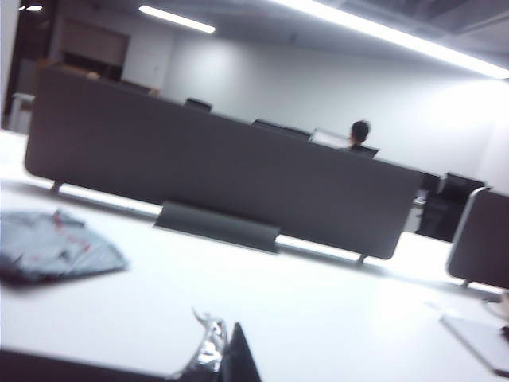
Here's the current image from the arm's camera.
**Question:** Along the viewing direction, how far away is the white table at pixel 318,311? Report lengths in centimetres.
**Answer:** 80.5 cm.

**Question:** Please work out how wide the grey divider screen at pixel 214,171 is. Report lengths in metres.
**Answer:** 0.282 m wide.

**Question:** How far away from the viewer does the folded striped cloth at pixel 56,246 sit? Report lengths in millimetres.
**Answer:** 691 mm, roughly.

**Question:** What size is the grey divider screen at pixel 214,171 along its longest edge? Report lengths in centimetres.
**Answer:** Somewhere around 118.9 cm.

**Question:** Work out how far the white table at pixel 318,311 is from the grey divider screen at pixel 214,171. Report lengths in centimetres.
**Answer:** They're about 51.7 cm apart.

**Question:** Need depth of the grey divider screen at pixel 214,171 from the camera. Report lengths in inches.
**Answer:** It's roughly 43.2 in from the lens.

